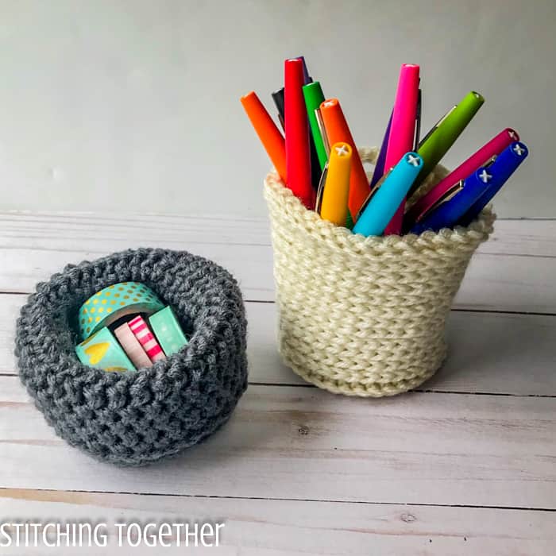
Prompt: What's the camera's distance to the teal pen located at (388, 196)? Reply in plain English.
Response: 447 millimetres or so.

Prompt: Distance of the orange pen located at (345, 137) from the lens? Reply in plain English.
Response: About 466 millimetres.

Prompt: Can you tell how far the marker located at (402, 130) is from the camera? Reply in plain English.
Response: 469 millimetres, roughly.

Prompt: Compare the depth of the gray crochet basket located at (142, 393) and the point at (526, 22); which is closer to the camera? Reply in plain English.
Response: The nearer one is the gray crochet basket located at (142, 393).

Prompt: From where this photo was taken, how far away is the green pen located at (445, 134)? Reply in plain English.
Response: Around 484 millimetres.

Prompt: Can you tell how far the point at (32, 384) is from the camera? Reply in plain English.
Response: Around 465 millimetres.

